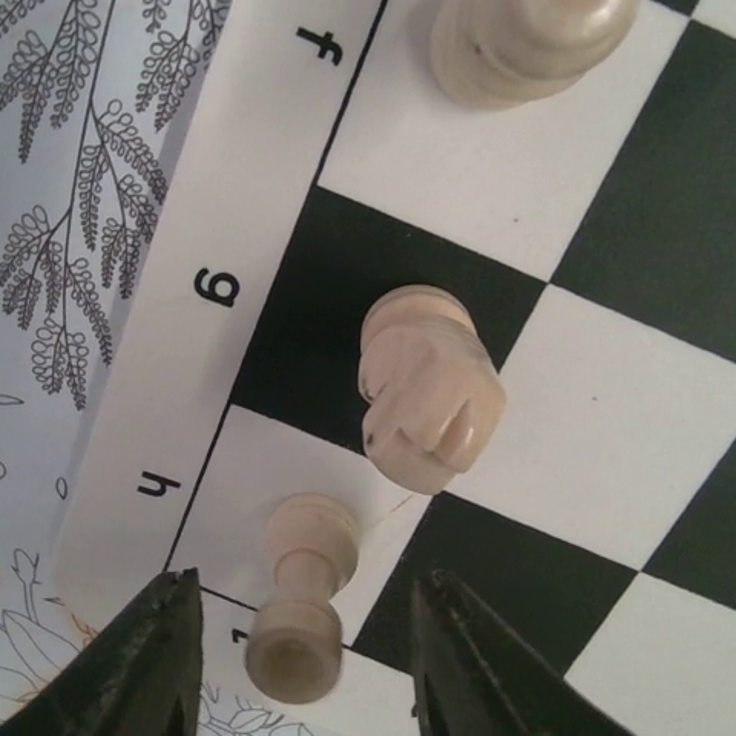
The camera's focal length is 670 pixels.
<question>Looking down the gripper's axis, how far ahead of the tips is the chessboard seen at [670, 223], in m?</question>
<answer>0.021 m.</answer>
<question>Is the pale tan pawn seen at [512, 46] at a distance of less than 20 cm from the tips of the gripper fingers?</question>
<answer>Yes.</answer>
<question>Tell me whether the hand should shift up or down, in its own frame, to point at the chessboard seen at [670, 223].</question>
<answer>Up.</answer>
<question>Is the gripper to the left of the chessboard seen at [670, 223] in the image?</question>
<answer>Yes.</answer>
